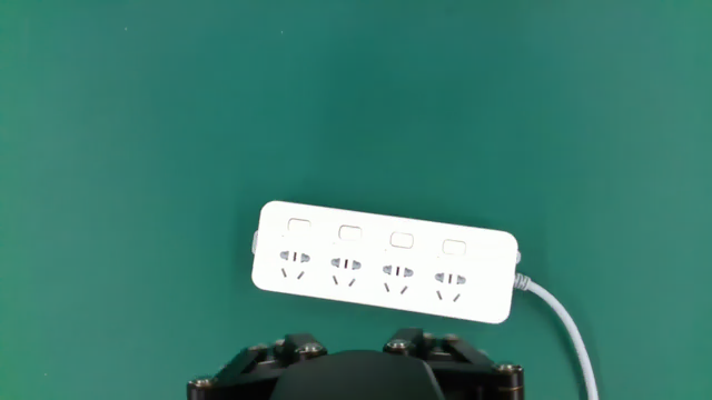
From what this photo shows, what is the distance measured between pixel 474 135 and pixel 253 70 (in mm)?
201

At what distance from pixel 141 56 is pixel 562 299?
421mm

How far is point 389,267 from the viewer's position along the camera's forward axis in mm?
404

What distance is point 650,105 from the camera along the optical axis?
421 millimetres

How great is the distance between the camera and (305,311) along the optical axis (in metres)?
0.435

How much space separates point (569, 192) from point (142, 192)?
36.8 centimetres

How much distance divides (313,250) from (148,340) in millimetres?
172

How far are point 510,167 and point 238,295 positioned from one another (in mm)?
258

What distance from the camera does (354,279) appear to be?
1.330 feet

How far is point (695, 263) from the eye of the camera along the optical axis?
41.7 centimetres

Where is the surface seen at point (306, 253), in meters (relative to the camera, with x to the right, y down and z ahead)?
(-0.044, 0.038, 0.408)

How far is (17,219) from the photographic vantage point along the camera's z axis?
0.452 m

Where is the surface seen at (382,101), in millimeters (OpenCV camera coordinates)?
(19, -91, 434)

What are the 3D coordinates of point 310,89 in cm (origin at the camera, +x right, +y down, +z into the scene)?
(-4.3, -10.3, 43.8)

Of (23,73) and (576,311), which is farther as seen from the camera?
(23,73)

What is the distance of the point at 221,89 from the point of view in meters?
0.443

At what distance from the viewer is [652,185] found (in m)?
0.420

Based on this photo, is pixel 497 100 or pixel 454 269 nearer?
pixel 454 269

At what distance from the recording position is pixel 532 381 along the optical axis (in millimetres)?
423

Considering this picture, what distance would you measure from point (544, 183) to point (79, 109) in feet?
1.354
